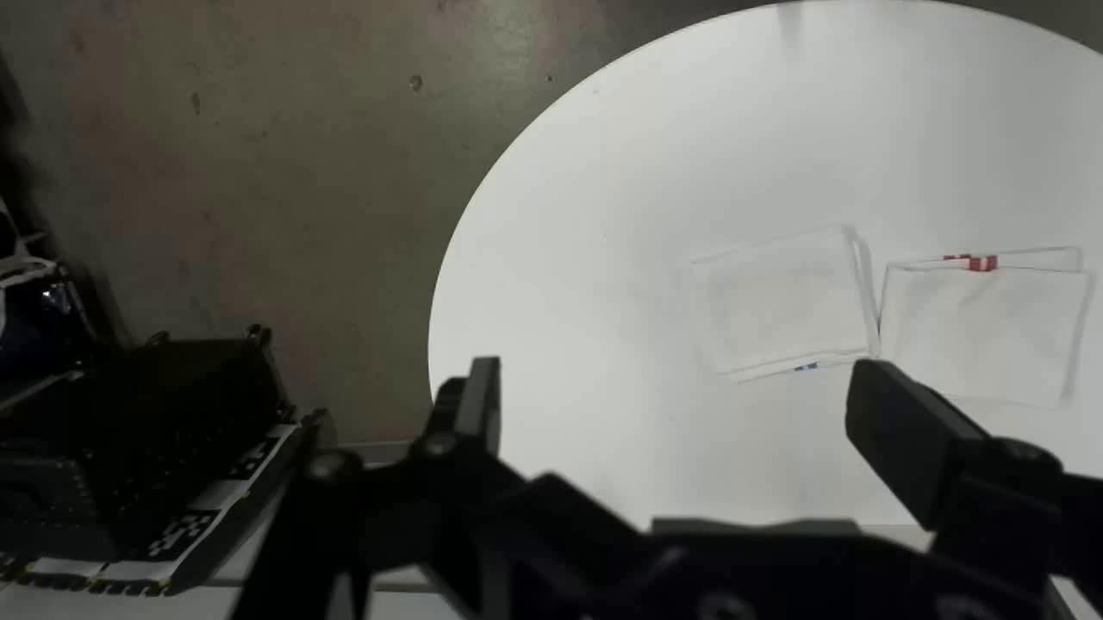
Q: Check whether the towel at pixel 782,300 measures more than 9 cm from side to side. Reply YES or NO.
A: YES
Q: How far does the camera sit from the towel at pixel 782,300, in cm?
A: Roughly 71.8 cm from the viewpoint.
